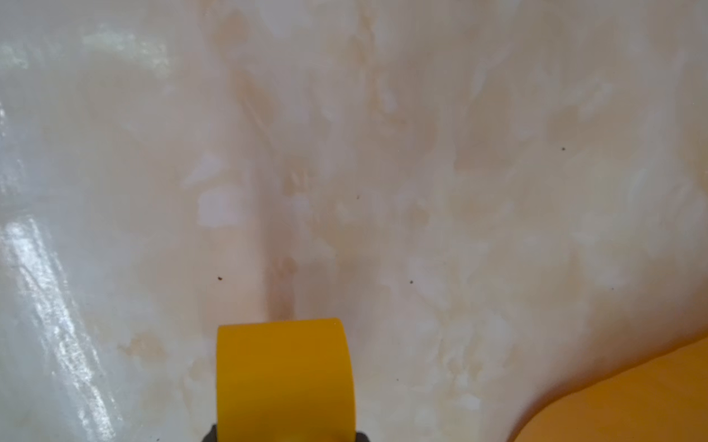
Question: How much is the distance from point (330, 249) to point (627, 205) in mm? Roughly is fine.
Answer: Looks like 130 millimetres.

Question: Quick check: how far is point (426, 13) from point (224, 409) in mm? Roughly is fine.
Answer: approx 122 millimetres

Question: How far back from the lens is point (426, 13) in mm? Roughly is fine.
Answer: About 127 millimetres.

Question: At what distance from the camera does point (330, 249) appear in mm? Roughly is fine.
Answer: That's 137 millimetres.

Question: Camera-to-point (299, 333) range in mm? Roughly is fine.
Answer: That's 93 millimetres.

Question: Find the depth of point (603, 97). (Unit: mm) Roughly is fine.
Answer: Somewhere near 162 millimetres.

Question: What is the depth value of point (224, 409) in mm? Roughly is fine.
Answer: It's 77 millimetres away.

